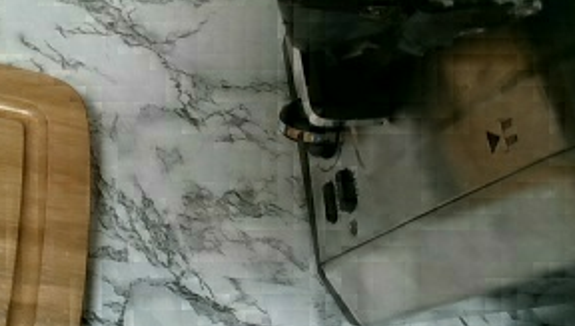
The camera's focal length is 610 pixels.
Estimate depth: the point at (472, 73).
About 16.4 cm

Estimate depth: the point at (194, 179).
About 27.7 cm

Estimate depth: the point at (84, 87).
About 27.6 cm

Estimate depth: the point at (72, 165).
About 24.4 cm

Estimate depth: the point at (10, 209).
About 23.2 cm

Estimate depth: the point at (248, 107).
About 29.7 cm

